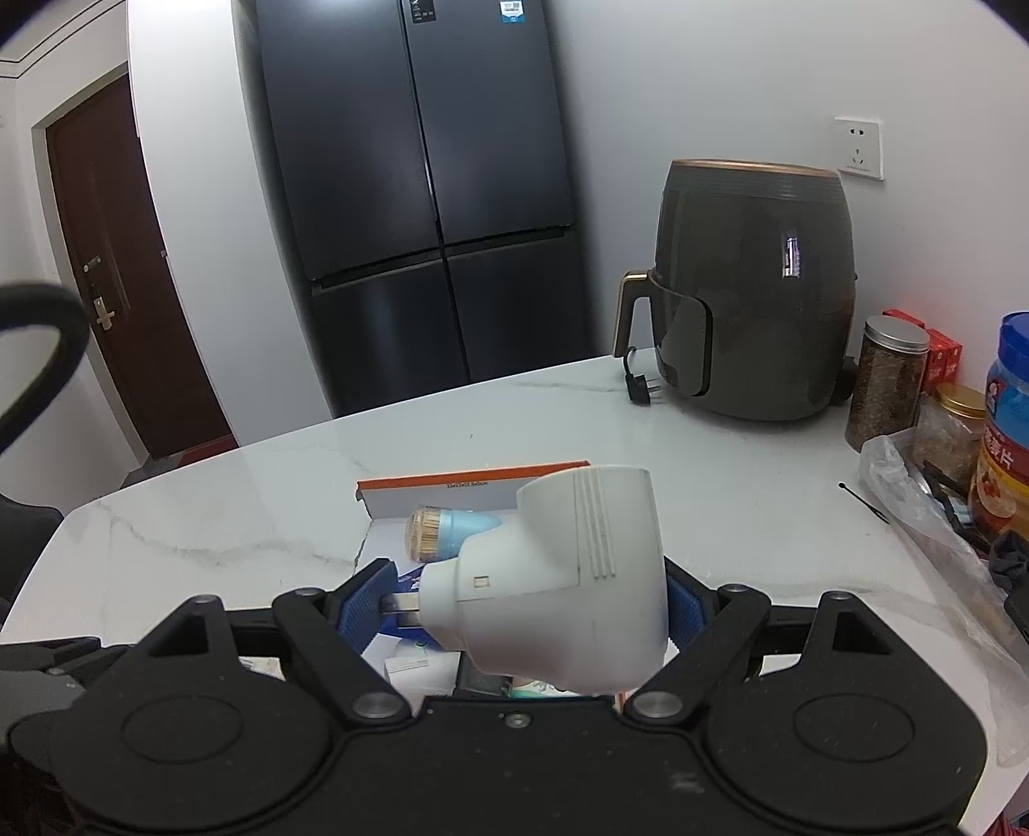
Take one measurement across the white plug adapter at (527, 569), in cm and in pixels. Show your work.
True span ≈ 4.4 cm
Edge pixels: (522, 487), (534, 680)
Apparent span = √((534 − 522)² + (680 − 487)²) = 193 px
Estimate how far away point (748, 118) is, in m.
0.576
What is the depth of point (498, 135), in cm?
112.1
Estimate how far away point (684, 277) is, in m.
0.466
